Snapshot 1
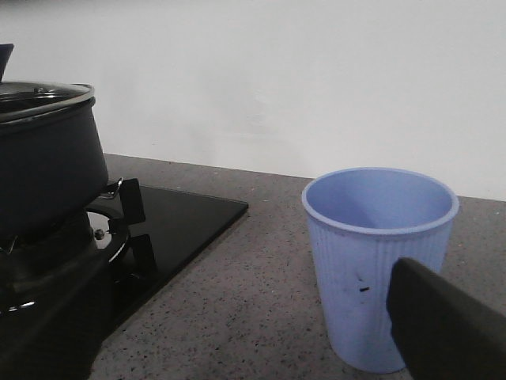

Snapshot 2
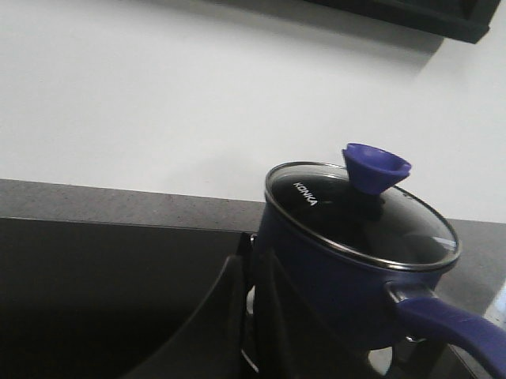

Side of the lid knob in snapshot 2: right.
